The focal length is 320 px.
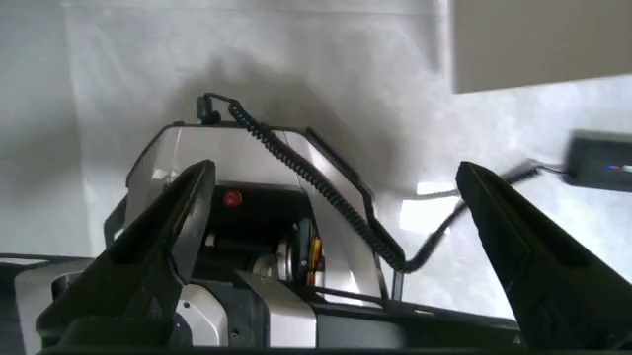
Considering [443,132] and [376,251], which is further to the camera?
[443,132]

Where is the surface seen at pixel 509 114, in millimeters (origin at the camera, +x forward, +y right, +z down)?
(660, 397, -127)

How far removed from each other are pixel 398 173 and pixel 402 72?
0.22 m

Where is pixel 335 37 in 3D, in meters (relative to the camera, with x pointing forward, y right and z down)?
(0.683, 0.042, -0.294)

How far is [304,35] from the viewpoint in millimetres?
692

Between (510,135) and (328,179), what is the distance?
435 mm

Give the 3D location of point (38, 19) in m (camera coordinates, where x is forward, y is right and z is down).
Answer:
(0.629, -0.543, -0.309)

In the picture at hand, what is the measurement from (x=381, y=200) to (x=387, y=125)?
0.598 ft

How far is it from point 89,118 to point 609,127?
1.14 m

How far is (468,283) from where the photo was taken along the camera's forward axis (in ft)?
2.57

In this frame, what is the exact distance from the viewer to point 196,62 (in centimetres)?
75.5

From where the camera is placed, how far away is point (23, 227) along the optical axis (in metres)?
0.68

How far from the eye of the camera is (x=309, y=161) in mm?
495

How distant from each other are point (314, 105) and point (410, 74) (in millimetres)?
216

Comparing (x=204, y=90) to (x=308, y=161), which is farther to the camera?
(x=204, y=90)

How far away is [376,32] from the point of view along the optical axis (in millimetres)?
665

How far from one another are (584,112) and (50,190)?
3.741 feet

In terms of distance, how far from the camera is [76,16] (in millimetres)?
703

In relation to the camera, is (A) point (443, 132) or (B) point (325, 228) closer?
(B) point (325, 228)

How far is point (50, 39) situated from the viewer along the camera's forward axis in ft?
2.16

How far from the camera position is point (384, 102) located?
70.3 centimetres
